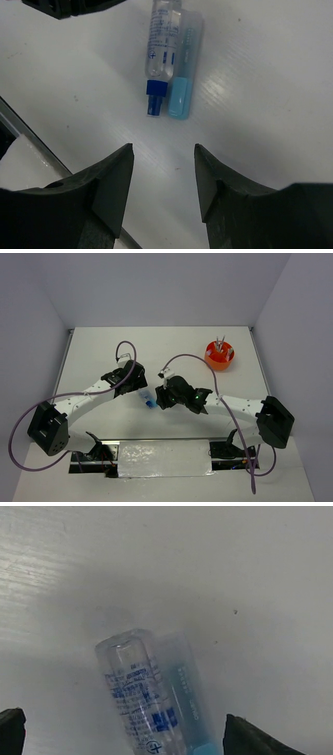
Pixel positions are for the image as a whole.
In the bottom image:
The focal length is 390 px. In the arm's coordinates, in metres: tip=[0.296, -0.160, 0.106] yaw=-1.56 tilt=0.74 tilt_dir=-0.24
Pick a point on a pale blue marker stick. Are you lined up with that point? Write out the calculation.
Pale blue marker stick: pixel (193, 723)
Where the gripper would land if it went straight down: (94, 680)
Offset right in the picture ≈ 0.060 m
Offset up in the picture ≈ -0.028 m
Picture right, in the arm's axes = (cos(yaw), sin(yaw)) = (cos(-1.56), sin(-1.56)) = (0.011, -1.000)
Picture up, in the arm's axes = (-sin(yaw), cos(yaw)) = (1.000, 0.011)
Move = offset right * picture right + offset up * picture up = 0.060 * (0.011, -1.000) + (-0.028) * (1.000, 0.011) = (-0.027, -0.060) m
Target = tip + move = (0.296, -0.160) + (-0.027, -0.060) = (0.269, -0.220) m
Distance to move = sqrt((-0.027)^2 + (-0.060)^2) = 0.066 m
Lined up (within 0.02 m)? 0.066 >= 0.02, so no
